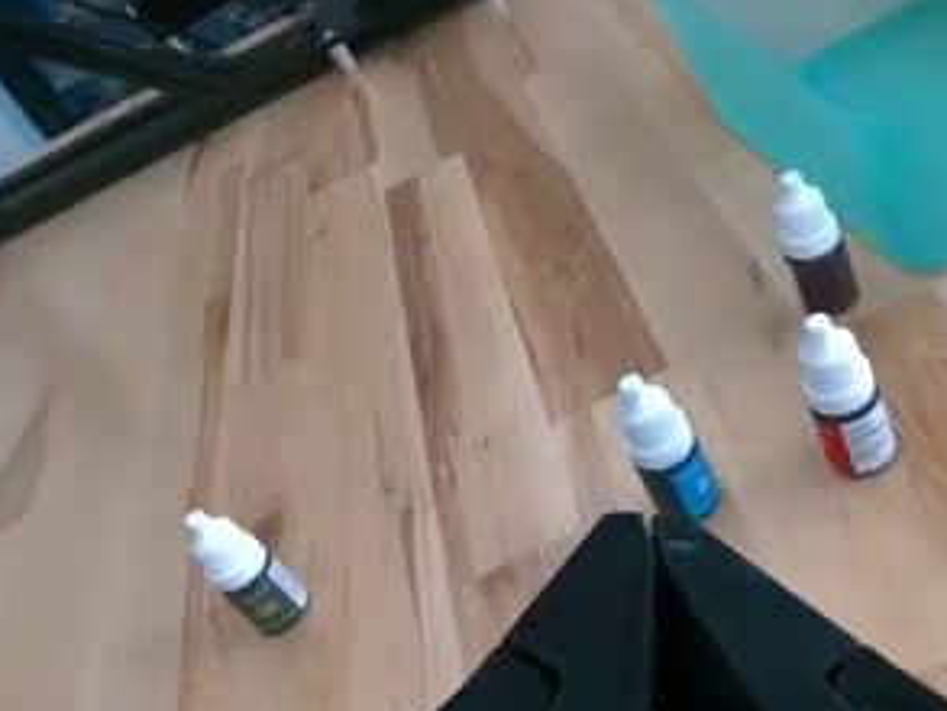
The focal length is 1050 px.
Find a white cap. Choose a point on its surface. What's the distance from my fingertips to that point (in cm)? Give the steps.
Where the fingertips would meet: at (660, 552), depth ≈ 10.9 cm
White cap: at (809, 231), depth ≈ 31.1 cm
Ahead = object depth - fingertip depth = 31.1 - 10.9 = 20.2 cm
Right of the fingertips ≈ 6.4 cm
Down from the fingertips ≈ -6.1 cm
Total distance = √(ahead² + right² + down²) = √(20.2² + 6.4² + (-6.1)²) = 22.1 cm
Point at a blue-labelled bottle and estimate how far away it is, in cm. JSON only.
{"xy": [664, 450], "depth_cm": 27.4}
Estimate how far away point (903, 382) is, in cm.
29.8
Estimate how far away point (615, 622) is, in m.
0.078
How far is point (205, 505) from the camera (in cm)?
39.6
